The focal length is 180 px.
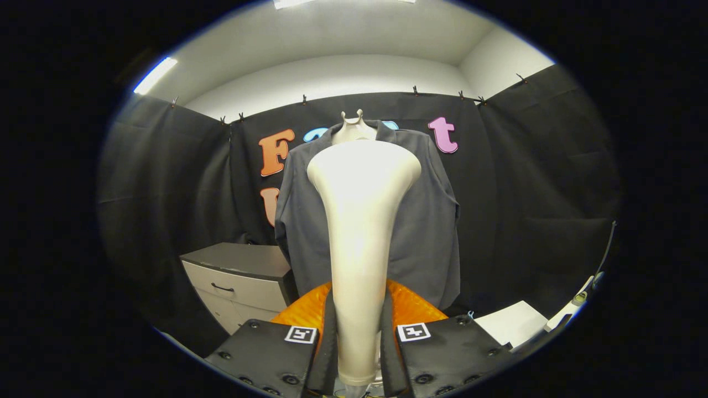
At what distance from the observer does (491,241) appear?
3.064ft

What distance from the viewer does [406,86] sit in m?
1.146

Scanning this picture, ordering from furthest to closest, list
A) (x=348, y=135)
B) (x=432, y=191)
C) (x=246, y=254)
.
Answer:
(x=246, y=254)
(x=348, y=135)
(x=432, y=191)

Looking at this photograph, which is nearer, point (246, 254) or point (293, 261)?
point (293, 261)

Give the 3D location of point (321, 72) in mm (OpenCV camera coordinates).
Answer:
(-338, -1337, 1159)

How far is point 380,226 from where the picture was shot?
0.119m

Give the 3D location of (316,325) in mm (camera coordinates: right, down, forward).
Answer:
(-24, 80, 74)

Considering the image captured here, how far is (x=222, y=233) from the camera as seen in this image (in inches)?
39.36

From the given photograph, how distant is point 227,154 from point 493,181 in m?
1.971

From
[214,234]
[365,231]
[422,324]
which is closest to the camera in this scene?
[422,324]

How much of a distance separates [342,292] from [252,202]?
1358 millimetres

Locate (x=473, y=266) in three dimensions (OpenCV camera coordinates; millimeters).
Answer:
(827, 543, 1009)

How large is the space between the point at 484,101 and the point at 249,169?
6.441 ft

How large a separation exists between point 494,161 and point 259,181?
169.5 centimetres

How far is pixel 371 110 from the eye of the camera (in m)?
1.088

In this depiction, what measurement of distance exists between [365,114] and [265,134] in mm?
765

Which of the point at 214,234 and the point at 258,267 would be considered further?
the point at 214,234

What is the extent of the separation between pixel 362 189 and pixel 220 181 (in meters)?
1.381

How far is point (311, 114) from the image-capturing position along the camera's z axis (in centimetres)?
112.5

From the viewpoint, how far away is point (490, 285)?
910mm

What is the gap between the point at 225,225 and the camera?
1.040 metres

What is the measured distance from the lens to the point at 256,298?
1.355ft

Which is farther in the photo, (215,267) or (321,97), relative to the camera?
(321,97)
